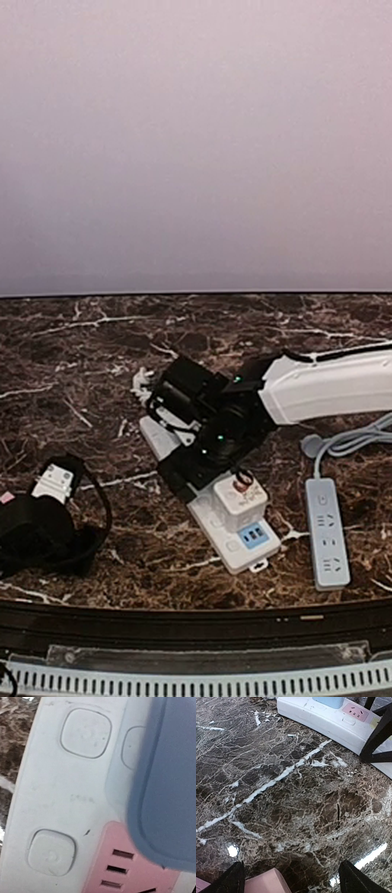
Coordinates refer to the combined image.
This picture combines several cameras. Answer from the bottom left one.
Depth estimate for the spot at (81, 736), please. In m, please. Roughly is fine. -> Around 0.07 meters.
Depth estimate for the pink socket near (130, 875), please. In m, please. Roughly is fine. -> Around 0.07 meters.
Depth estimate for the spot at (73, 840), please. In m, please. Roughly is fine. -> Around 0.07 meters.
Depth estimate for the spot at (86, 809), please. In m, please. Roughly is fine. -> Around 0.07 meters.
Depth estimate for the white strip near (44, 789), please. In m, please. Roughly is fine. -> Around 0.07 meters.
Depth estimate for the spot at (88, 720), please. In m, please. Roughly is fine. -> Around 0.07 meters.
